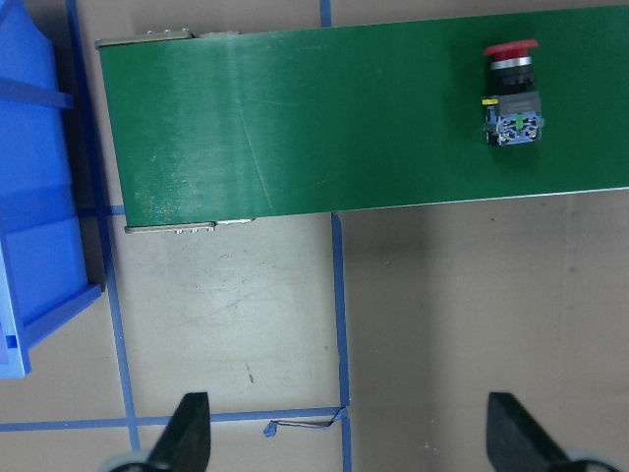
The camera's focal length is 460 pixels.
The point at (230, 349) appears at a camera distance of 49cm.
The point at (270, 321) appears at a camera distance of 49cm.
The point at (254, 384) appears at a camera distance of 50cm.
The point at (583, 237) appears at a camera distance of 47cm.
The point at (341, 126) appears at a camera distance of 38cm.
The point at (542, 33) appears at a camera distance of 37cm.
